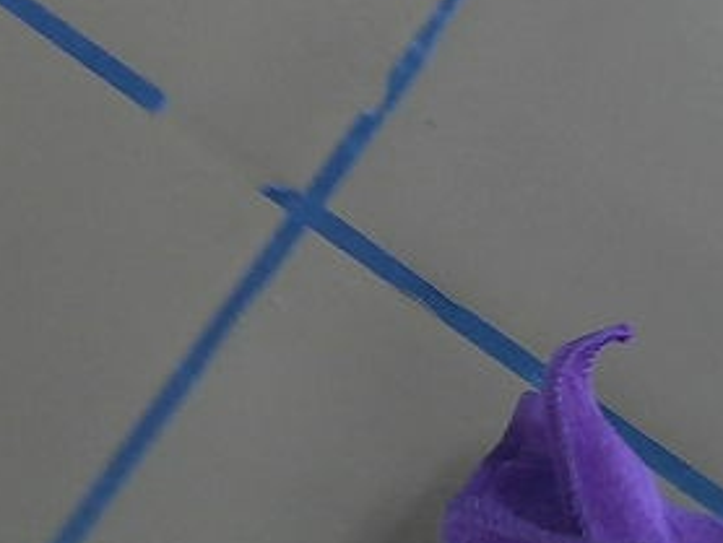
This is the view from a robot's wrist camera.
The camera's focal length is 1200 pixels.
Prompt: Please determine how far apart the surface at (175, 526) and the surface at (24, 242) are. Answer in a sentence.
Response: Going straight from the surface at (175, 526) to the surface at (24, 242) covers 13 cm.

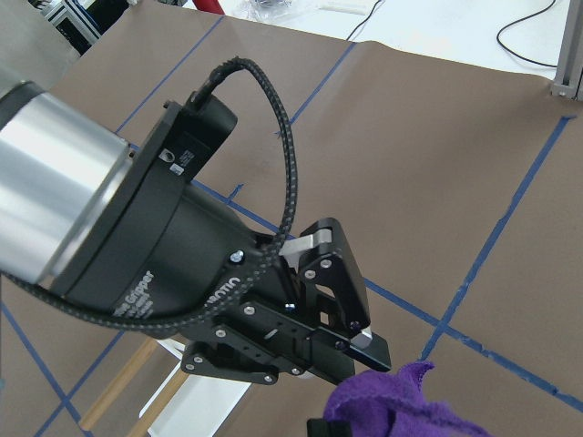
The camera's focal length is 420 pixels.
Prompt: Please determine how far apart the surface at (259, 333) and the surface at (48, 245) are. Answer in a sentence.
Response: Going straight from the surface at (259, 333) to the surface at (48, 245) covers 12 cm.

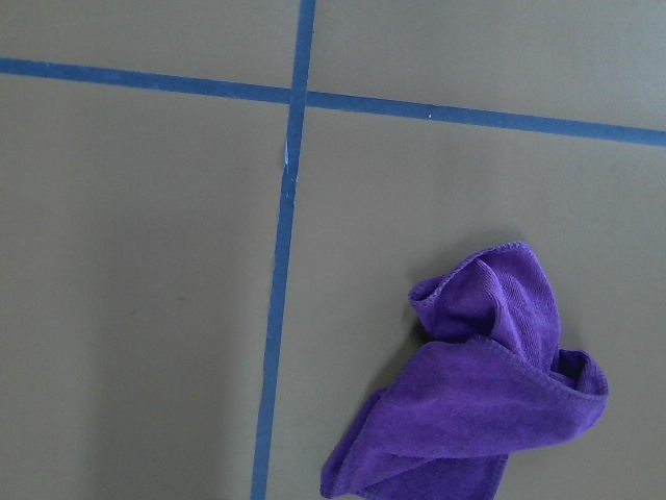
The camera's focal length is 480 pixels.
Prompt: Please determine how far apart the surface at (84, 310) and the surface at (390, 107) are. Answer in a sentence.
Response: Going straight from the surface at (84, 310) to the surface at (390, 107) covers 24 cm.

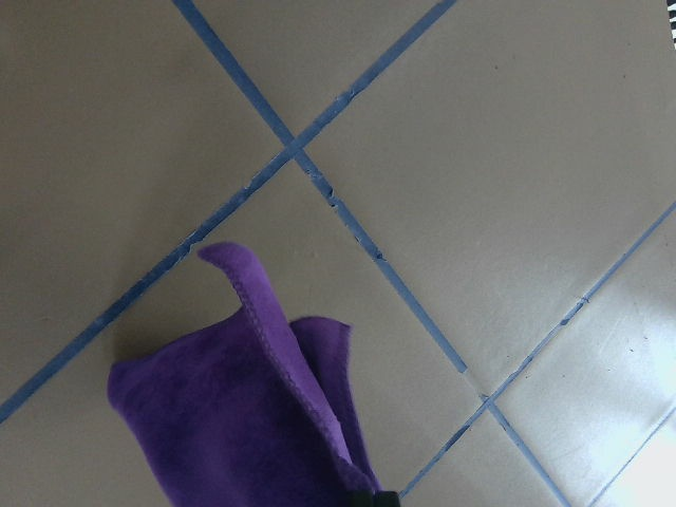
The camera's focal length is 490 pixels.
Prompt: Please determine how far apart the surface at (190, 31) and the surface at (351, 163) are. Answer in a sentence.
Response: Going straight from the surface at (190, 31) to the surface at (351, 163) covers 15 cm.

